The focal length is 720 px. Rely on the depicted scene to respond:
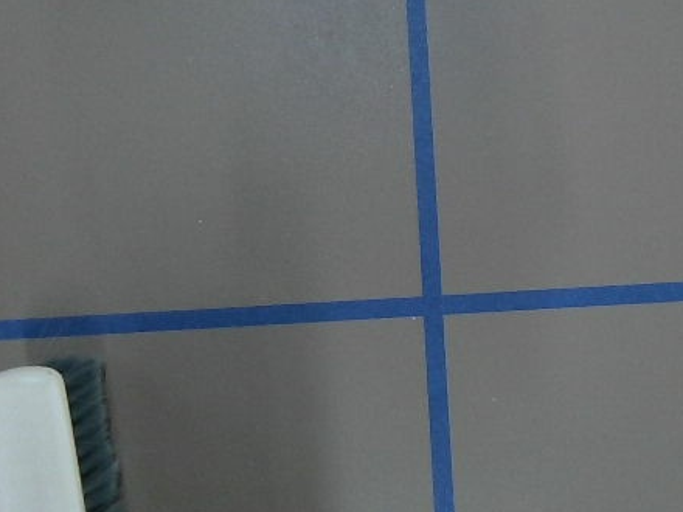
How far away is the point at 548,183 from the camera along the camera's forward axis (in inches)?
14.02

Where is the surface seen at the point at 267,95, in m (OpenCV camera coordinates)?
(-0.037, -0.082, 0.371)

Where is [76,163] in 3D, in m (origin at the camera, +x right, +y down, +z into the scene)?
(-0.134, -0.047, 0.376)

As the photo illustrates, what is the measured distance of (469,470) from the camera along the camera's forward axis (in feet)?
1.137

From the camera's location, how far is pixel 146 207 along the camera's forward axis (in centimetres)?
37.1

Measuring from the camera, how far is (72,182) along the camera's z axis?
375mm

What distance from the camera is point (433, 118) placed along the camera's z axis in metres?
0.364

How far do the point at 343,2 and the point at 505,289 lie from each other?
169mm

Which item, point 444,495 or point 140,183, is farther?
point 140,183

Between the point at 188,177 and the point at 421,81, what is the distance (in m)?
0.128

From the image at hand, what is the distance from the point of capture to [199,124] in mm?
373

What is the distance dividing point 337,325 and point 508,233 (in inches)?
3.82

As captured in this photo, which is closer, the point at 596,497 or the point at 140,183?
the point at 596,497

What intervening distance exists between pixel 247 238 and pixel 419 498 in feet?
0.508

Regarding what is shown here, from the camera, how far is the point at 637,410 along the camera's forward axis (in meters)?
0.343

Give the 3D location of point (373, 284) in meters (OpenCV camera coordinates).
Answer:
(0.016, 0.014, 0.359)

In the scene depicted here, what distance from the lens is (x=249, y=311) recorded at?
0.363 m

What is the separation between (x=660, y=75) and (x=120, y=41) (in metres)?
0.277

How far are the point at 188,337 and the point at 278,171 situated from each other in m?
0.095

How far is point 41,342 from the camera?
0.370 meters
